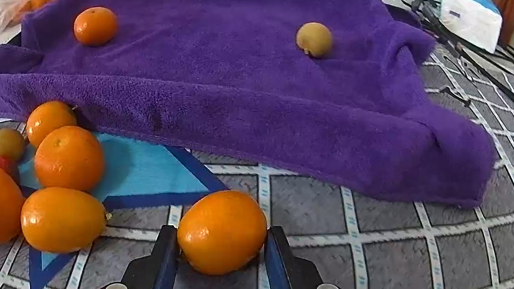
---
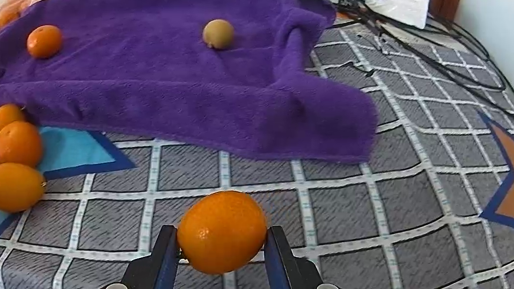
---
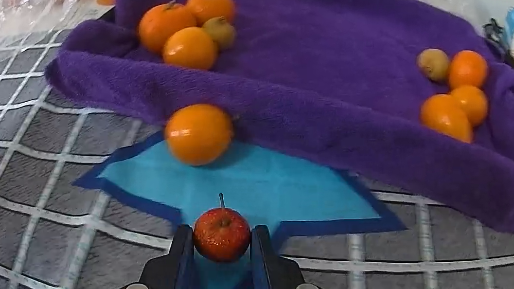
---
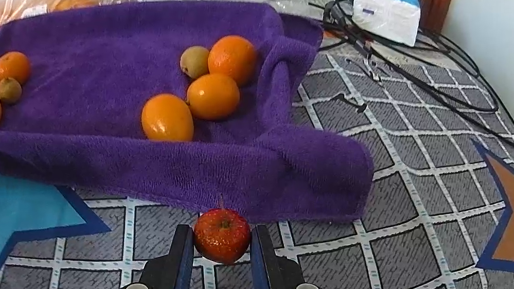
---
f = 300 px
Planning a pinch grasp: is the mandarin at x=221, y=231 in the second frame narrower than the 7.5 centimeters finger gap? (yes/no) yes
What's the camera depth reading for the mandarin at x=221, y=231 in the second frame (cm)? The camera is 10.4 centimeters from the mandarin at x=221, y=231 in the second frame.
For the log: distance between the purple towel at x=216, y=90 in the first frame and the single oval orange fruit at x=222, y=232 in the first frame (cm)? Approximately 6.7 centimeters.
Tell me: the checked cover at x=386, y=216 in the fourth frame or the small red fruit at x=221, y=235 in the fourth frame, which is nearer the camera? The small red fruit is in front.
